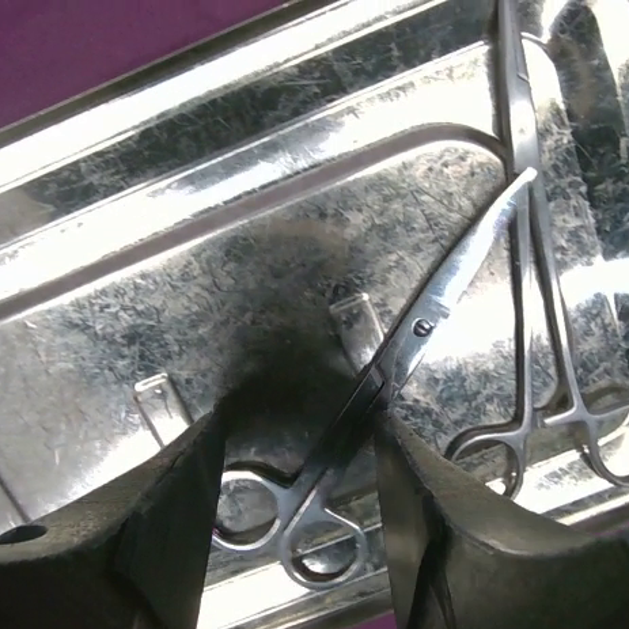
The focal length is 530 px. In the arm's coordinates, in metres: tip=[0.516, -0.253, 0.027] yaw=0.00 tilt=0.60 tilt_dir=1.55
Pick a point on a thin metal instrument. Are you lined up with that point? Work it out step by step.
Thin metal instrument: at (300, 503)
Going straight down, the gripper lands at: (300, 415)
Gap right in the image ≈ 0.000 m
Gap up in the image ≈ -0.028 m
Image right, in the arm's axes = (cos(yaw), sin(yaw)) = (cos(0.00), sin(0.00)) = (1.000, 0.000)
Image up, in the arm's axes = (-sin(yaw), cos(yaw)) = (0.000, 1.000)
Move = gap right × image right + gap up × image up = 0.000 × (1.000, 0.000) + (-0.028) × (0.000, 1.000) = (0.000, -0.028) m
Target = tip + move = (0.516, -0.253) + (0.000, -0.028) = (0.516, -0.281) m
Distance to move = √(0.000² + (-0.028)²) = 0.028 m
Lined up (within 0.02 m)? 0.028 ≥ 0.02, so no
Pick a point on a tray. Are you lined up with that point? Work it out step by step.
Tray: at (216, 227)
Going straight down, the gripper lands at: (300, 415)
Gap right in the image ≈ -0.022 m
Gap up in the image ≈ 0.052 m
Image right, in the arm's axes = (cos(yaw), sin(yaw)) = (cos(0.00), sin(0.00)) = (1.000, 0.000)
Image up, in the arm's axes = (-sin(yaw), cos(yaw)) = (0.000, 1.000)
Move = gap right × image right + gap up × image up = -0.022 × (1.000, 0.000) + 0.052 × (0.000, 1.000) = (-0.022, 0.052) m
Target = tip + move = (0.516, -0.253) + (-0.022, 0.052) = (0.494, -0.201) m
Distance to move = √((-0.022)² + 0.052²) = 0.056 m
Lined up (within 0.02 m)? 0.056 ≥ 0.02, so no
